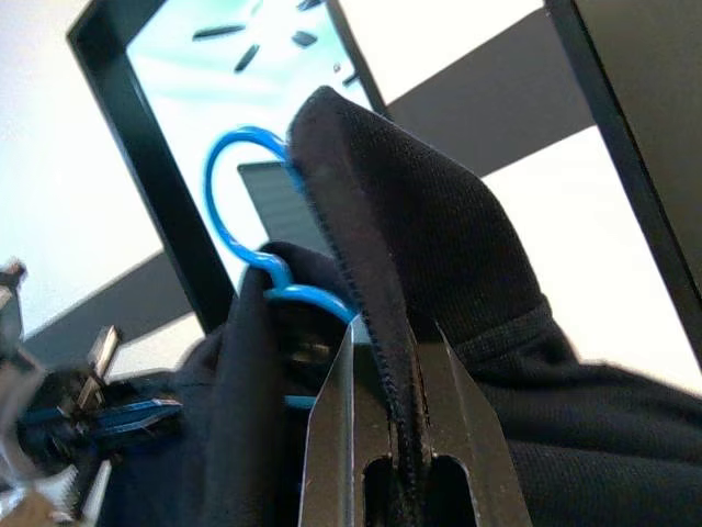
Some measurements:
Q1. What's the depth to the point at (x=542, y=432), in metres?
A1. approx. 0.096 meters

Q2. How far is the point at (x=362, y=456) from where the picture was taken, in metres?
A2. approx. 0.060 meters

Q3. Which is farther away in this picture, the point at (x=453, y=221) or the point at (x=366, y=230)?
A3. the point at (x=453, y=221)

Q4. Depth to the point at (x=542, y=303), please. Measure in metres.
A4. approx. 0.111 meters

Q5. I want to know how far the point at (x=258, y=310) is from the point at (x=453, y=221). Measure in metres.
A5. approx. 0.057 meters

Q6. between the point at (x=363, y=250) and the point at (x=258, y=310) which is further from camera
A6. the point at (x=258, y=310)

